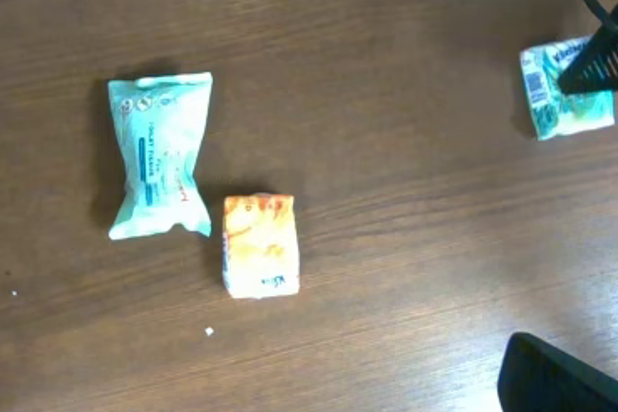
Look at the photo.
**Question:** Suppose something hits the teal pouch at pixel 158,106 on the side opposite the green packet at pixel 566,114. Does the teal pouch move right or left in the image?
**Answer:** right

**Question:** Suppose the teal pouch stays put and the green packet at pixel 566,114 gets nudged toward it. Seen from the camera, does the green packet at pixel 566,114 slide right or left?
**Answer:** left

